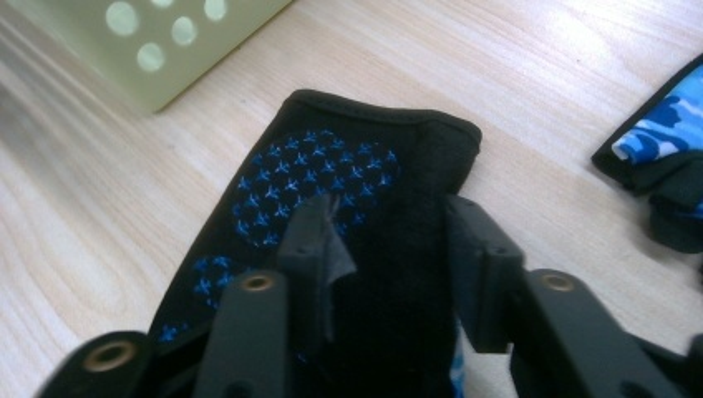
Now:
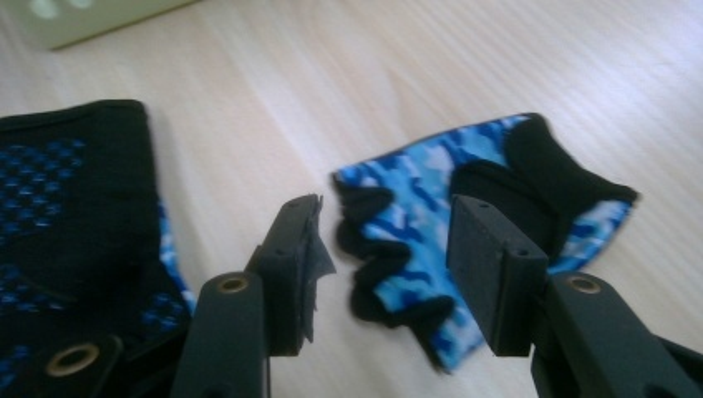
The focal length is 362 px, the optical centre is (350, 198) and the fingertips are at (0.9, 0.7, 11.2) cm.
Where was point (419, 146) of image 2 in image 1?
[688, 82]
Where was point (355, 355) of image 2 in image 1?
out of view
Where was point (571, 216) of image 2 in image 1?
out of view
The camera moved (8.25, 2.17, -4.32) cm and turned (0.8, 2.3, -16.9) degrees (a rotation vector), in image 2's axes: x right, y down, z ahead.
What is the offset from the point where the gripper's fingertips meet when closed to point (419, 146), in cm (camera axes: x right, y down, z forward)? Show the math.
Match in image 1: (688, 82)
Lens distortion: small
Without the rotation = (688, 82) rotated by (-0.8, -2.3, 16.9) degrees = (678, 189)
Shift in x = 678 − 419 = 259 px
Pixels from centre = 678 − 350 = 328 px
Depth = (focal length × move right − pixels from centre × move ahead) / shift = (362 × 8.25 − 328 × (-4.32)) / 259 = (2986.5 − (-1416.96)) / 259 = 4403.46 / 259 = 17.0 cm
Right of the camera = (x − centre x) × depth / focal length = (419 − 350) × 17.0 / 362 = 3.2 cm
Down from the camera = (y − centre y) × depth / focal length = (146 − 198) × 17.0 / 362 = -2.4 cm
From the fingertips = (right, down, depth) − fingertips = (3.2, -2.4, 17.0) − (0.9, 0.7, 11.2) = (2.3, -3.1, 5.8) cm
Between the fingers? no
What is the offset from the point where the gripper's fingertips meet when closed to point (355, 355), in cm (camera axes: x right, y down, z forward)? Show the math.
Match in image 1: out of view, so can't triangulate
Depth ≈ 13.5 cm
Right of the camera = (x − centre x) × depth / focal length = (355 − 350) × 13.5 / 362 = 0.2 cm
Down from the camera = (y − centre y) × depth / focal length = (355 − 198) × 13.5 / 362 = 5.9 cm
From the fingertips = (right, down, depth) − fingertips = (0.2, 5.9, 13.5) − (0.9, 0.7, 11.2) = (-0.7, 5.2, 2.3) cm
Between the fingers? no
